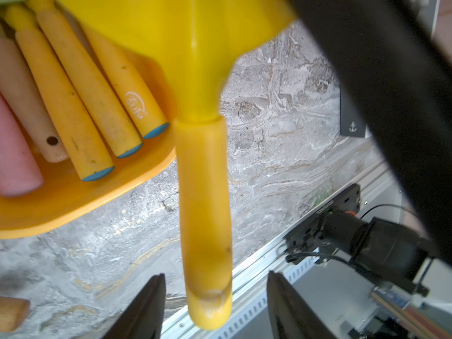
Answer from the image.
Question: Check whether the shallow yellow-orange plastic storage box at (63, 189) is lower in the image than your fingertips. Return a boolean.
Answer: false

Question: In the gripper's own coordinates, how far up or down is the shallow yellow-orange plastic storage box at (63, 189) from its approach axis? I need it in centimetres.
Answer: 0.4 up

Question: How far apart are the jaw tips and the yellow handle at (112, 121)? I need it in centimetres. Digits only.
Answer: 12.9

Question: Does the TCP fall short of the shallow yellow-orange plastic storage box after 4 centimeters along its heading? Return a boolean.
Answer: true

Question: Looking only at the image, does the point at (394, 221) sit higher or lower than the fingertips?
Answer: higher

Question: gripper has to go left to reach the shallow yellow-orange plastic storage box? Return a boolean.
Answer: true

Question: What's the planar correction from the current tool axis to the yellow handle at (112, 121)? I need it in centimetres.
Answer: 7.9 left / 5.5 up

